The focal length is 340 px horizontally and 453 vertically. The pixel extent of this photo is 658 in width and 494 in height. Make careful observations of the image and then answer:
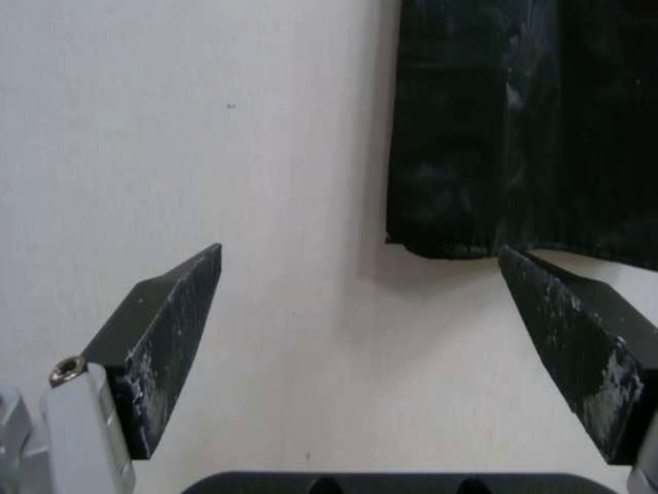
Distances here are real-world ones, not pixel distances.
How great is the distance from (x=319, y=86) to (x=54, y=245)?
291mm

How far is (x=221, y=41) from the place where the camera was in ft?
0.95

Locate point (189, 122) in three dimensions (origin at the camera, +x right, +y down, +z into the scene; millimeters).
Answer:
(-129, -89, 309)

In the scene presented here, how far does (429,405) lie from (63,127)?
453 mm

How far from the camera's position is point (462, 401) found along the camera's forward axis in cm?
42.2

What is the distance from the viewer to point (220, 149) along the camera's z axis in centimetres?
31.8

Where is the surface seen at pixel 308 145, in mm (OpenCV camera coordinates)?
(-19, -75, 320)

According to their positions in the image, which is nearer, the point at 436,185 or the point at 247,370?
the point at 436,185

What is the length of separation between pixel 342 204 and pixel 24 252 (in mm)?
324

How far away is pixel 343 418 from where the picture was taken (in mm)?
420

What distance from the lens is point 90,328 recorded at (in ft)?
1.19

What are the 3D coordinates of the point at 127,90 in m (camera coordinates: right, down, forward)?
(-0.181, -0.108, 0.299)

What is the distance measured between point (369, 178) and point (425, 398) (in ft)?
0.74

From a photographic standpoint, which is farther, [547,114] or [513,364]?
[513,364]

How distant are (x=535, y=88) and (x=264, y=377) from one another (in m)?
0.35

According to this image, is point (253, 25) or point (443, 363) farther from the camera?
point (443, 363)

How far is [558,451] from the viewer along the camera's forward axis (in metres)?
0.45

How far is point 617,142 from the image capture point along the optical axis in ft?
0.96

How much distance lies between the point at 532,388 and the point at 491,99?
29.4 cm

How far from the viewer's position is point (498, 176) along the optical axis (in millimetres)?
293

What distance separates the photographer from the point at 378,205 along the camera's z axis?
34.2cm
